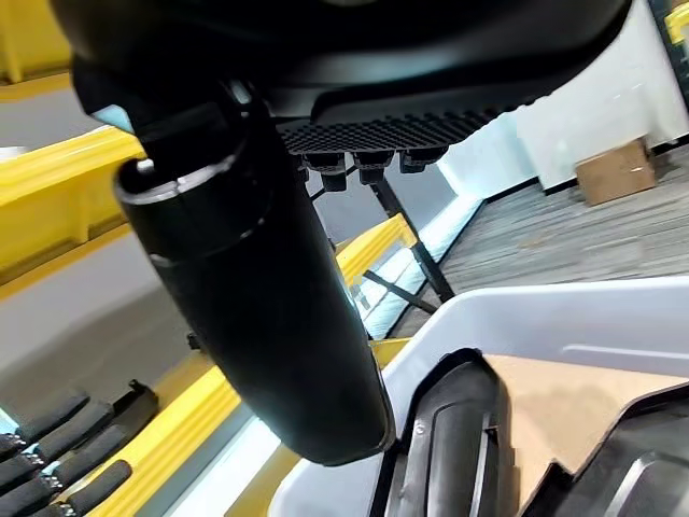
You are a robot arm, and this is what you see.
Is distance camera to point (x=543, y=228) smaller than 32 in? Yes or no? No.
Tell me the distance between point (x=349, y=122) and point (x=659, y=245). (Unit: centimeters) 133.8 cm.
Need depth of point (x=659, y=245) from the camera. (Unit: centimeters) 98.4 cm.
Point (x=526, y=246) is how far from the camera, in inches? 57.8 in.
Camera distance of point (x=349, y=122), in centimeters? 6.1 cm.
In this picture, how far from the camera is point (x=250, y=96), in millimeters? 51 mm.
